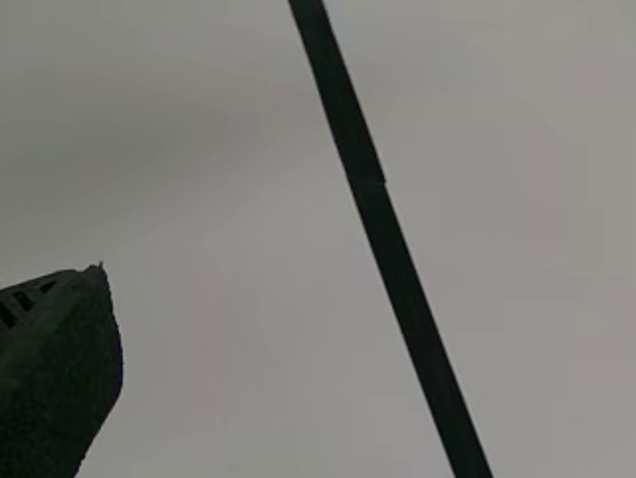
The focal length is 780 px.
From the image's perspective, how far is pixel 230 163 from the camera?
41.9 centimetres

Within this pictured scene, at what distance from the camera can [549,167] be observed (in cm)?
41.1

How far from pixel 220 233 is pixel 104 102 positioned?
96 mm

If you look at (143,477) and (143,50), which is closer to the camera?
(143,477)

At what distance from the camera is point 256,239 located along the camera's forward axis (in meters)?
0.408

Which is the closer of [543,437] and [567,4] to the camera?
[543,437]

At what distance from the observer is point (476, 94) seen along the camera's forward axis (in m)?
0.424

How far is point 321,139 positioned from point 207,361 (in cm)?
12.9

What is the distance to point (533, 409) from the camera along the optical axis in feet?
1.244

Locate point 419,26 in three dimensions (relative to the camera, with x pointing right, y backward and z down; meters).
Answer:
(0.057, -0.436, -0.120)

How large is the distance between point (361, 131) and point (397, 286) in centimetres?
8.6

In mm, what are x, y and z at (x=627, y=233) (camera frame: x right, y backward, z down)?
(166, -400, -3)

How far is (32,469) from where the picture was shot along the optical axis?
0.312ft

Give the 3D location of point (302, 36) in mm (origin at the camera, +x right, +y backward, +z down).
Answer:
(-8, -436, -112)

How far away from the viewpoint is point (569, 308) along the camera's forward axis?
0.391 m

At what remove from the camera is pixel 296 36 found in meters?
0.437

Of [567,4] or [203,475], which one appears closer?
[203,475]

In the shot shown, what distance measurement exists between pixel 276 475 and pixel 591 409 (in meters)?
0.158

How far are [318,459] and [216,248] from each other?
0.381 ft

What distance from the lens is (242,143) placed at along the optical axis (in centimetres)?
42.2

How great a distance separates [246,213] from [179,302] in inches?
2.20
